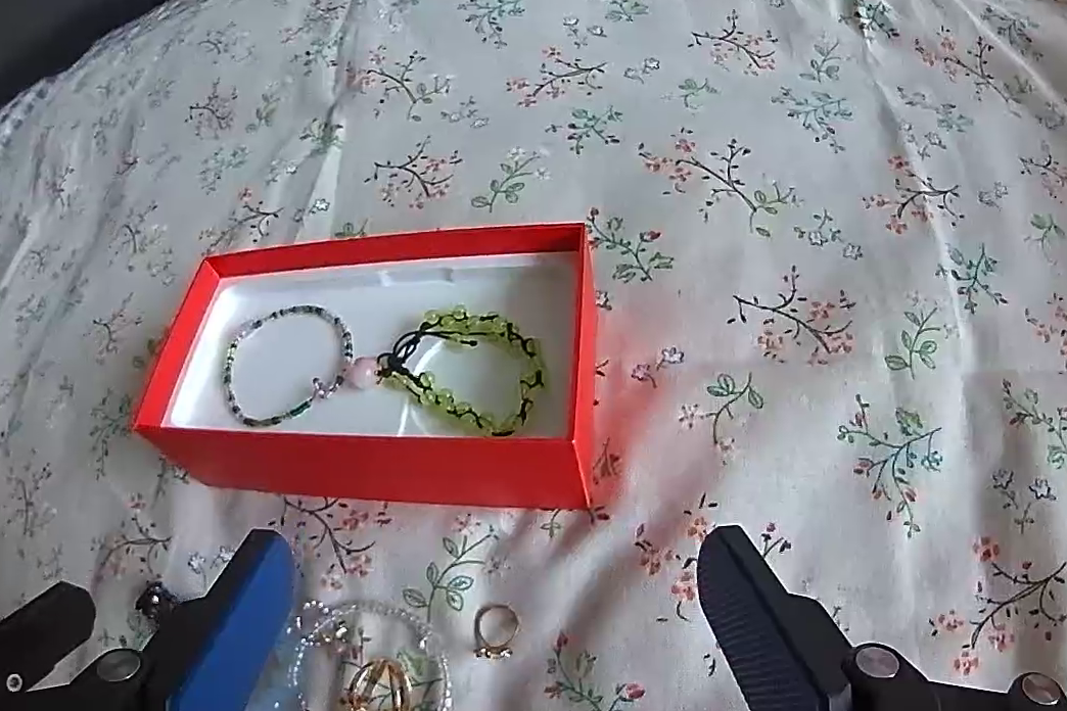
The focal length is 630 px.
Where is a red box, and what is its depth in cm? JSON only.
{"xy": [434, 470], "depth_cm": 21.4}
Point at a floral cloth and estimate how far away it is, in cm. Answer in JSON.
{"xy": [952, 294], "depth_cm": 23.1}
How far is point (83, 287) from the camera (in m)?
0.380
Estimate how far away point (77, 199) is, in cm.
48.3
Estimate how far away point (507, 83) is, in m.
0.361
